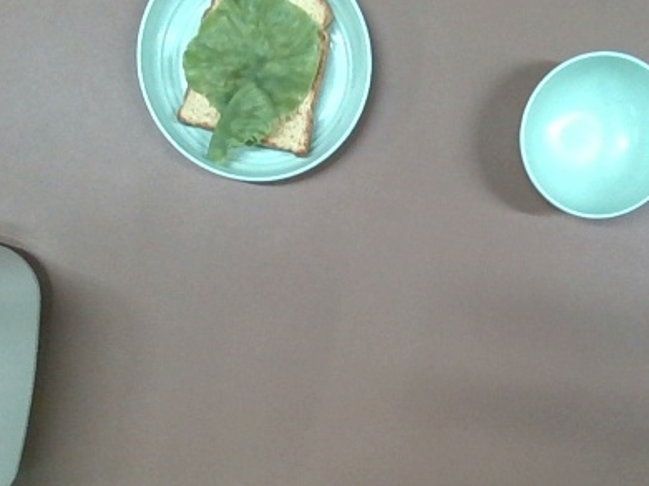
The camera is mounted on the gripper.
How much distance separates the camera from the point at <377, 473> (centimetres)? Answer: About 61.0 centimetres.
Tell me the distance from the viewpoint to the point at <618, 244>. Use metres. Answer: I'd estimate 0.579 metres.
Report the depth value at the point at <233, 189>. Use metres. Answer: I'd say 0.605 metres.
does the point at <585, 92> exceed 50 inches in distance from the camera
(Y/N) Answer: N
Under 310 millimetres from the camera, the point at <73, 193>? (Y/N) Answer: N
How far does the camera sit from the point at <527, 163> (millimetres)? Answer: 530 millimetres, roughly.
